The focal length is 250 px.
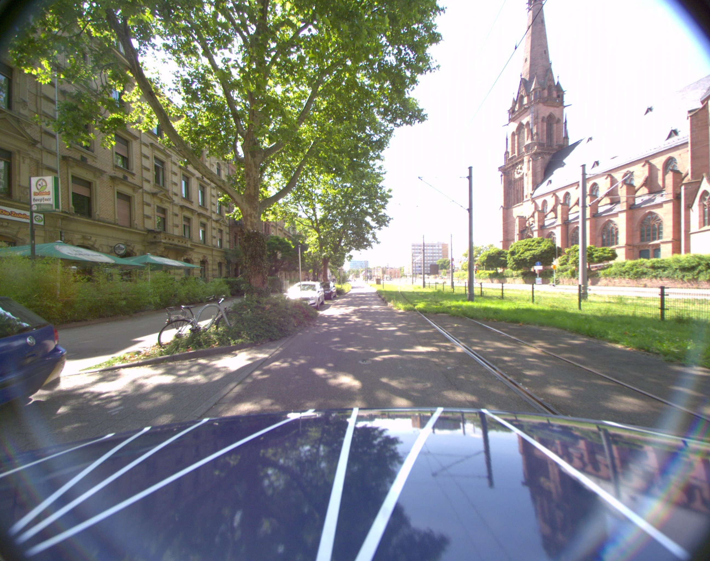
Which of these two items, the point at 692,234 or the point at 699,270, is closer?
the point at 699,270

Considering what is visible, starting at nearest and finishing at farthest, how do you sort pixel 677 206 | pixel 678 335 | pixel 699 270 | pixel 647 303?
1. pixel 678 335
2. pixel 647 303
3. pixel 699 270
4. pixel 677 206

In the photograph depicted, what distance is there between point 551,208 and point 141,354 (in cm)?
7146

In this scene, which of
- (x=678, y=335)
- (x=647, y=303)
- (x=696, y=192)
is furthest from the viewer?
(x=696, y=192)

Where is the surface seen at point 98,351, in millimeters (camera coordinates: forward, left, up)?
(5865, 6070, -1613)

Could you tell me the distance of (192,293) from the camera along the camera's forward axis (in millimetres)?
14209

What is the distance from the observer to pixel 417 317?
34.4 ft

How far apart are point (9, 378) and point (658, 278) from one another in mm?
40852

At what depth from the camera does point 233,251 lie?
2858 centimetres

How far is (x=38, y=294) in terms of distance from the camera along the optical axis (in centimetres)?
757

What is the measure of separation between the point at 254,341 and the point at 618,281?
4019 cm

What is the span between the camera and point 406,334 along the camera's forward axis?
7372 mm

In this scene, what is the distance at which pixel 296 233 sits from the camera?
62.4 meters

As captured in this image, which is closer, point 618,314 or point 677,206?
point 618,314

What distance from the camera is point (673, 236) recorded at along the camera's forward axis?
3467cm

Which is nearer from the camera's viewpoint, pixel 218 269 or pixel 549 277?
pixel 218 269

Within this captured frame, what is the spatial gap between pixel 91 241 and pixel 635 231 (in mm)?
64353

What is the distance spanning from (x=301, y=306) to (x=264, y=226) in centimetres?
3490

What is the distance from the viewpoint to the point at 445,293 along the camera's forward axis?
22.5 metres

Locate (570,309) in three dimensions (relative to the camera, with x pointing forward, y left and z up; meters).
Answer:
(11.19, -9.60, -1.20)

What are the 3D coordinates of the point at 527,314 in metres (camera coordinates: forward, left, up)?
(9.70, -6.67, -1.20)

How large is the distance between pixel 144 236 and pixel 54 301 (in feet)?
39.6

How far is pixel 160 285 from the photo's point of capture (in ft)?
39.2
